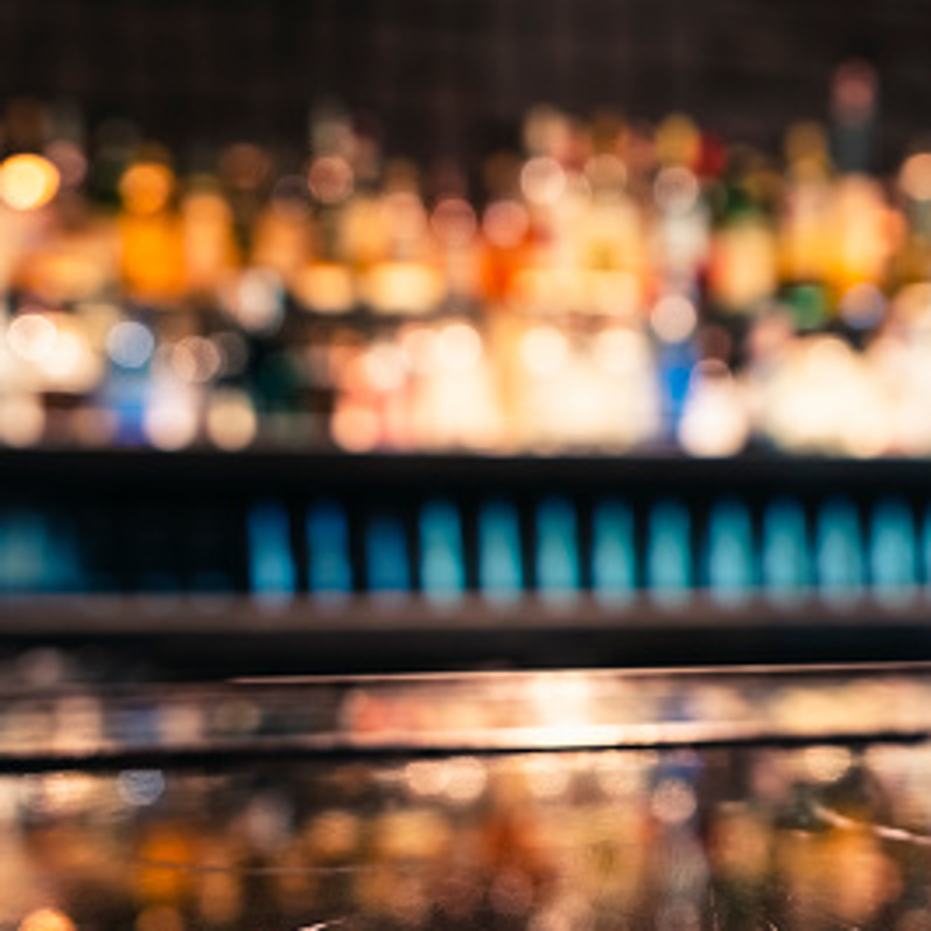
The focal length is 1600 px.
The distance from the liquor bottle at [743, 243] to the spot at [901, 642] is 0.76 metres.
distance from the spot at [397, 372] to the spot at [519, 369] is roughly 0.20 metres
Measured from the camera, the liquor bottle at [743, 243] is 2.73 metres away.
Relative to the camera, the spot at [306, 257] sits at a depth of 2.59 metres.
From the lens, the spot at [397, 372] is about 2.60 metres away.
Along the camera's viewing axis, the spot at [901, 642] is 2.47 metres out.
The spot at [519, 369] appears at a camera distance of 2.62 metres.
